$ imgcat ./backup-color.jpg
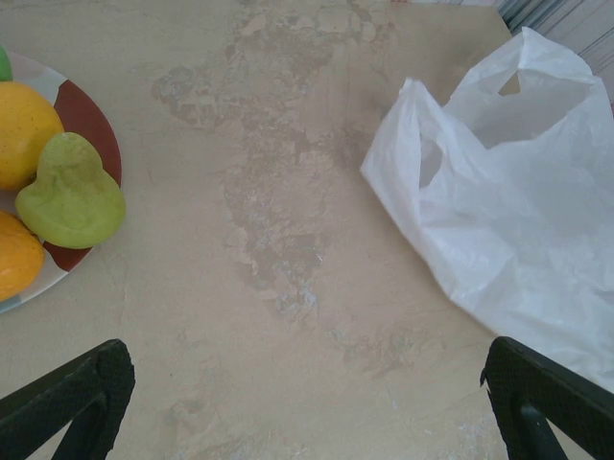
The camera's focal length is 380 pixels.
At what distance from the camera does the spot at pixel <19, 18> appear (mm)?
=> 365 mm
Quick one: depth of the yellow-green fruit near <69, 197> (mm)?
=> 261 mm
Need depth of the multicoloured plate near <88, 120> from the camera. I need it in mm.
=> 348 mm
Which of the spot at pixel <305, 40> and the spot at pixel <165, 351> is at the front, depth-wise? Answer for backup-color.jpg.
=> The spot at pixel <165, 351>
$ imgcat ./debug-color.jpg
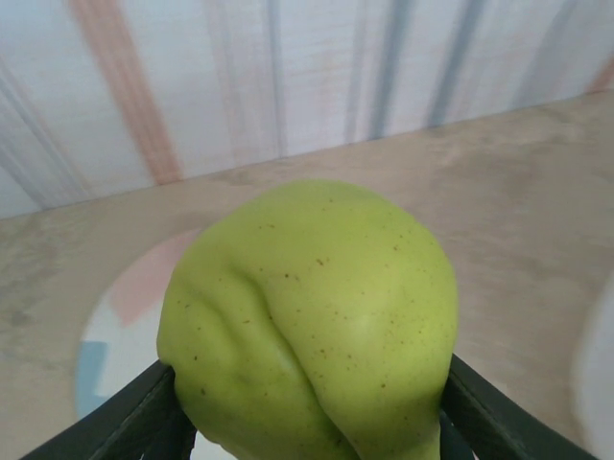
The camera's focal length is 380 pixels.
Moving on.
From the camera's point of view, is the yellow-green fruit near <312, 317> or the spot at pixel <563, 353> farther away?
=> The spot at pixel <563, 353>
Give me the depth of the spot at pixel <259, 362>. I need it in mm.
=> 70 mm
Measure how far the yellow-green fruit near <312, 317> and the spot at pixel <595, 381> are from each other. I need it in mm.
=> 374 mm
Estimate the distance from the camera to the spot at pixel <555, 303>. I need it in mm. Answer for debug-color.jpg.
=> 361 mm
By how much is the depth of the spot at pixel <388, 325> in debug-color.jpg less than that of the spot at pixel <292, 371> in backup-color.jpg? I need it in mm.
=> 271 mm
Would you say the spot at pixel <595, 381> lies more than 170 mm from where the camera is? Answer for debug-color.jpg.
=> Yes
